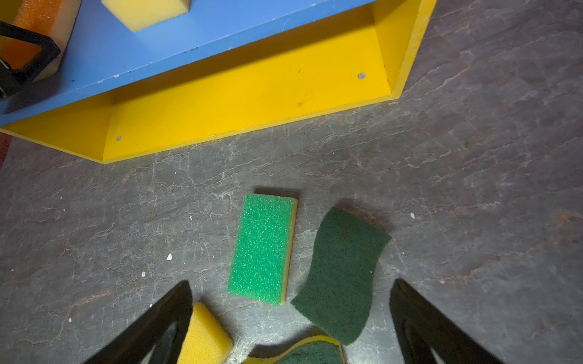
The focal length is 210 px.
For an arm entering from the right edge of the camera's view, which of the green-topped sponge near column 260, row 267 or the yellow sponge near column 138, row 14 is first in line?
The green-topped sponge
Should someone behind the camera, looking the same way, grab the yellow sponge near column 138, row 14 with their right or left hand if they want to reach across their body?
Right
